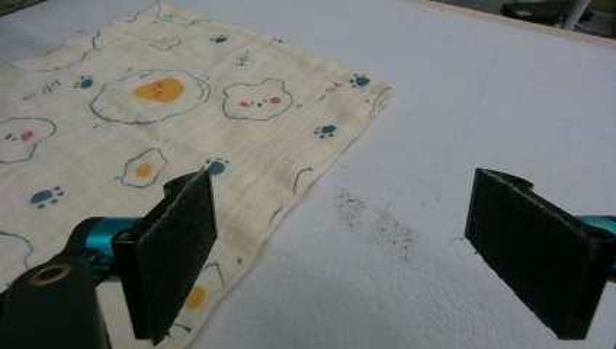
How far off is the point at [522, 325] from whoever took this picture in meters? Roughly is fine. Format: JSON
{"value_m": 0.14}
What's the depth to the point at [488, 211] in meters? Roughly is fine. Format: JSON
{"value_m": 0.09}
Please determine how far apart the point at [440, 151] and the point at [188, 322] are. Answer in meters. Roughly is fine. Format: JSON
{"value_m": 0.17}
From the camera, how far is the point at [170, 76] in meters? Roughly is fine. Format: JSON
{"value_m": 0.26}
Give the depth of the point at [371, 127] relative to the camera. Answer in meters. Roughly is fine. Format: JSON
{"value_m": 0.22}
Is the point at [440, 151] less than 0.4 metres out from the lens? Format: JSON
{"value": true}
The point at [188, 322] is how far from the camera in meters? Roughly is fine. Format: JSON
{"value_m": 0.14}
